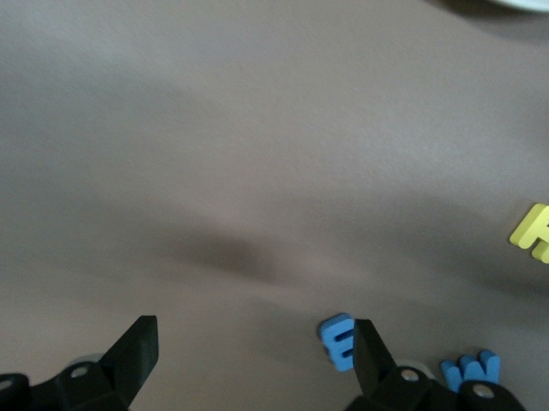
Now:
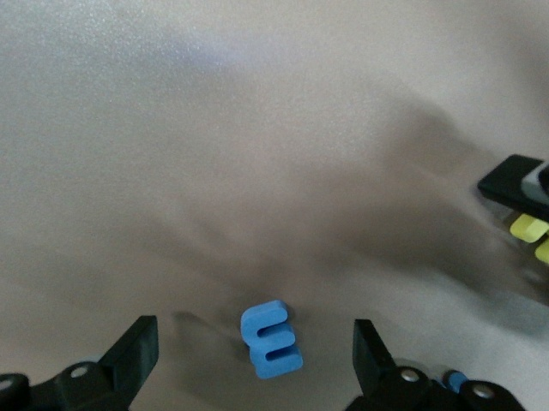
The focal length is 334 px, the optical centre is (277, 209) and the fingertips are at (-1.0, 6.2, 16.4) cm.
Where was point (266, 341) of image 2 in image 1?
[341, 344]
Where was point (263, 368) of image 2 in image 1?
[340, 364]
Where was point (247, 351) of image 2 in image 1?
[327, 352]
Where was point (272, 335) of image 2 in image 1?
[345, 339]
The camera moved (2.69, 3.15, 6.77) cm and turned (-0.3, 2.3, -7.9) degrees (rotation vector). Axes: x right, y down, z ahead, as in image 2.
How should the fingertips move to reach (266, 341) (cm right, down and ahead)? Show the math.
In image 1: (341, 344)
Lens distortion: small
Without the rotation = (341, 344) rotated by (0.3, -2.3, 7.9) degrees = (308, 348)
Parallax in x = 308 - 266 = 42 px
Pixels from centre = 308 - 277 = 31 px
Depth = (focal length · move right - pixels from centre · move ahead) / parallax = (334 · 2.69 - 31 · 6.77) / 42 = (898.46 - 209.87) / 42 = 688.59 / 42 = 16.4 cm
Right of the camera = (x - centre x) · depth / focal length = (266 - 277) · 16.4 / 334 = -0.5 cm
Down from the camera = (y - centre y) · depth / focal length = (341 - 209) · 16.4 / 334 = 6.5 cm
Offset = (right, down, depth) - fingertips = (-0.5, 6.5, 16.4) - (-1.0, 6.2, 16.4) = (0.5, 0.3, 0.0) cm
Is that point where the fingertips would close? yes
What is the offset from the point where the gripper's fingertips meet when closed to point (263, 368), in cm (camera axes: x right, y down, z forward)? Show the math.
In image 1: (340, 364)
Lens distortion: small
Without the rotation = (340, 364) rotated by (0.3, -2.3, 7.9) degrees = (305, 367)
Parallax in x = 305 - 263 = 42 px
Pixels from centre = 305 - 277 = 28 px
Depth = (focal length · move right - pixels from centre · move ahead) / parallax = (334 · 2.69 - 28 · 6.77) / 42 = (898.46 - 189.56) / 42 = 708.9 / 42 = 16.9 cm
Right of the camera ≈ -0.7 cm
Down from the camera ≈ 8.2 cm
Offset = (right, down, depth) - fingertips = (-0.7, 8.2, 16.9) - (-1.0, 6.2, 16.4) = (0.3, 2.0, 0.5) cm
Is that point where the fingertips would close? no
